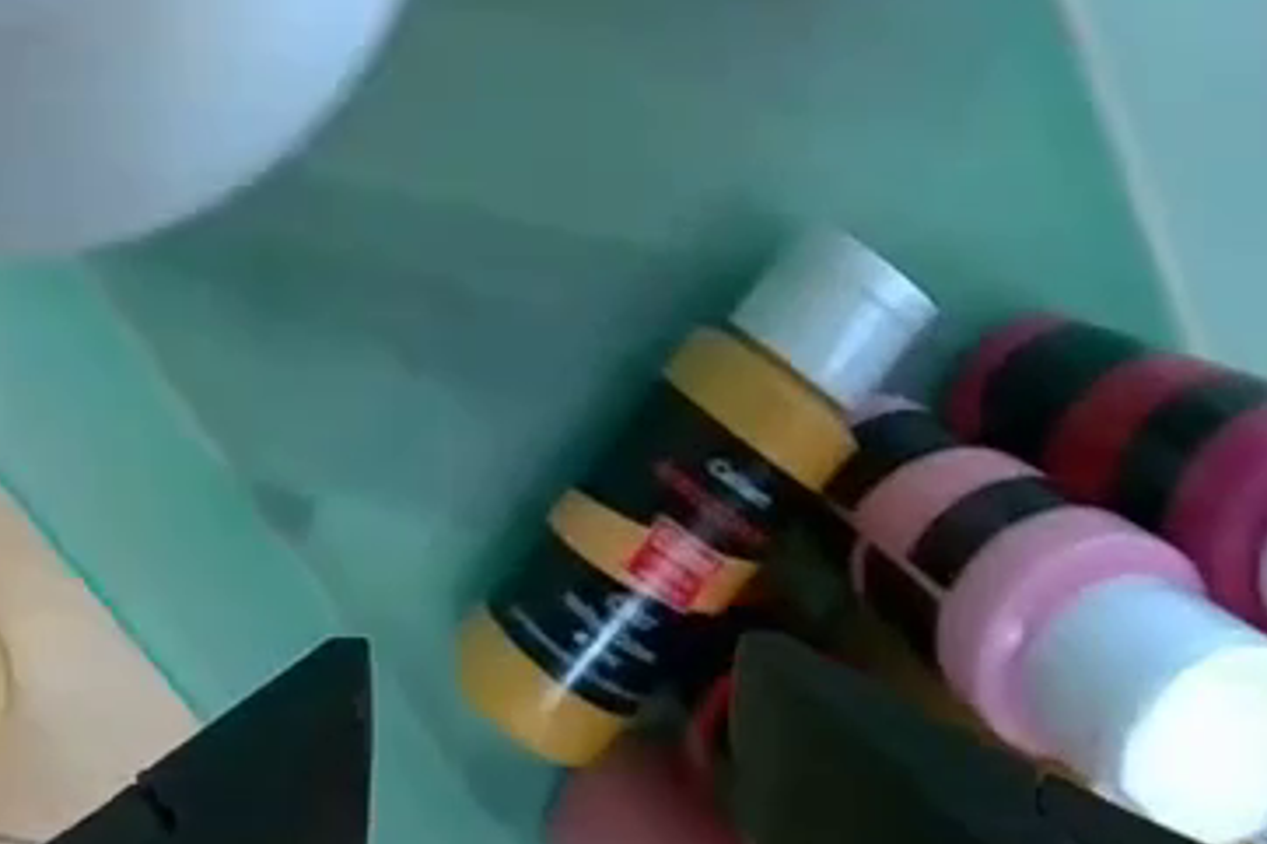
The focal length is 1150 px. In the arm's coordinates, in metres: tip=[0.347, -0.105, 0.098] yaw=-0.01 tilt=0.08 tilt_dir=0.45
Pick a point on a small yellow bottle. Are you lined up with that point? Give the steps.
Small yellow bottle: pixel (670, 544)
Going straight down, the gripper lands at: (489, 419)
Offset right in the picture ≈ 0.027 m
Offset up in the picture ≈ -0.013 m
Picture right, in the arm's axes = (cos(yaw), sin(yaw)) = (cos(-0.01), sin(-0.01)) = (1.000, -0.010)
Picture up, in the arm's axes = (-sin(yaw), cos(yaw)) = (0.010, 1.000)
Move = offset right * picture right + offset up * picture up = 0.027 * (1.000, -0.010) + (-0.013) * (0.010, 1.000) = (0.027, -0.013) m
New position = tip + move = (0.347, -0.105) + (0.027, -0.013) = (0.374, -0.118) m
Length of the move = sqrt(0.027^2 + (-0.013)^2) = 0.030 m
Lined up (within 0.02 m)? 0.030 >= 0.02, so no
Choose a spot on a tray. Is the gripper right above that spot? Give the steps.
Tray: pixel (404, 334)
Going straight down, the gripper lands at: (489, 419)
Offset right in the picture ≈ -0.015 m
Offset up in the picture ≈ 0.016 m
Picture right, in the arm's axes = (cos(yaw), sin(yaw)) = (cos(-0.01), sin(-0.01)) = (1.000, -0.010)
Picture up, in the arm's axes = (-sin(yaw), cos(yaw)) = (0.010, 1.000)
Move = offset right * picture right + offset up * picture up = -0.015 * (1.000, -0.010) + 0.016 * (0.010, 1.000) = (-0.015, 0.016) m
New position = tip + move = (0.347, -0.105) + (-0.015, 0.016) = (0.332, -0.089) m
Length of the move = sqrt((-0.015)^2 + 0.016^2) = 0.022 m
Lined up (within 0.02 m)? 0.022 >= 0.02, so no
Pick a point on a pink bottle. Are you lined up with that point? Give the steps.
Pink bottle: pixel (1076, 635)
Going straight down, the gripper lands at: (489, 419)
Offset right in the picture ≈ 0.064 m
Offset up in the picture ≈ -0.006 m
Picture right, in the arm's axes = (cos(yaw), sin(yaw)) = (cos(-0.01), sin(-0.01)) = (1.000, -0.010)
Picture up, in the arm's axes = (-sin(yaw), cos(yaw)) = (0.010, 1.000)
Move = offset right * picture right + offset up * picture up = 0.064 * (1.000, -0.010) + (-0.006) * (0.010, 1.000) = (0.064, -0.007) m
New position = tip + move = (0.347, -0.105) + (0.064, -0.007) = (0.411, -0.112) m
Length of the move = sqrt(0.064^2 + (-0.007)^2) = 0.064 m
Lined up (within 0.02 m)? 0.064 >= 0.02, so no
